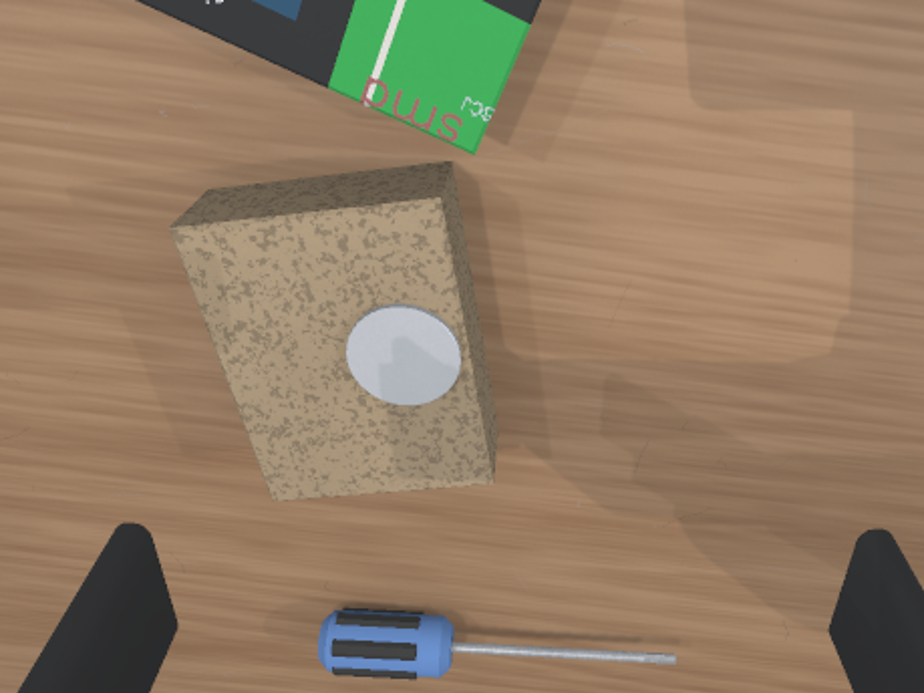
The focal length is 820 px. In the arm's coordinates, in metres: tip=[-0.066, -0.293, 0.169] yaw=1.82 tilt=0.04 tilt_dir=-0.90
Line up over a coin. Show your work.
Coin: pixel (403, 355)
Going straight down, the gripper lands at: (524, 245)
Error right in the image ≈ -0.026 m
Error up in the image ≈ -0.015 m
Image right, in the arm's axes = (cos(yaw), sin(yaw)) = (cos(1.82), sin(1.82)) = (-0.247, 0.969)
Image up, in the arm's axes = (-sin(yaw), cos(yaw)) = (-0.969, -0.247)
Move = error right × image right + error up × image up = -0.026 × (-0.247, 0.969) + (-0.015) × (-0.969, -0.247) = (0.021, -0.021) m
Target = tip + move = (-0.066, -0.293) + (0.021, -0.021) = (-0.045, -0.314) m
Distance to move = √(0.021² + (-0.021)²) = 0.030 m
Lined up before the move (within 0.02 m)? 0.030 ≥ 0.02, so no
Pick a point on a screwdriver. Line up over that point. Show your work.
Screwdriver: pixel (423, 645)
Going straight down, the gripper lands at: (524, 245)
Error right in the image ≈ -0.027 m
Error up in the image ≈ -0.124 m
Image right, in the arm's axes = (cos(yaw), sin(yaw)) = (cos(1.82), sin(1.82)) = (-0.247, 0.969)
Image up, in the arm's axes = (-sin(yaw), cos(yaw)) = (-0.969, -0.247)
Move = error right × image right + error up × image up = -0.027 × (-0.247, 0.969) + (-0.124) × (-0.969, -0.247) = (0.127, 0.004) m
Target = tip + move = (-0.066, -0.293) + (0.127, 0.004) = (0.061, -0.289) m
Distance to move = √(0.127² + 0.004²) = 0.127 m
Lined up before the move (within 0.02 m)? 0.127 ≥ 0.02, so no
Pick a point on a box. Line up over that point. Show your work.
Box: pixel (304, 309)
Going straight down, the gripper lands at: (524, 245)
Error right in the image ≈ -0.046 m
Error up in the image ≈ -0.005 m
Image right, in the arm's axes = (cos(yaw), sin(yaw)) = (cos(1.82), sin(1.82)) = (-0.247, 0.969)
Image up, in the arm's axes = (-sin(yaw), cos(yaw)) = (-0.969, -0.247)
Move = error right × image right + error up × image up = -0.046 × (-0.247, 0.969) + (-0.005) × (-0.969, -0.247) = (0.016, -0.043) m
Target = tip + move = (-0.066, -0.293) + (0.016, -0.043) = (-0.050, -0.336) m
Distance to move = √(0.016² + (-0.043)²) = 0.046 m
Lined up before the move (within 0.02 m)? 0.046 ≥ 0.02, so no
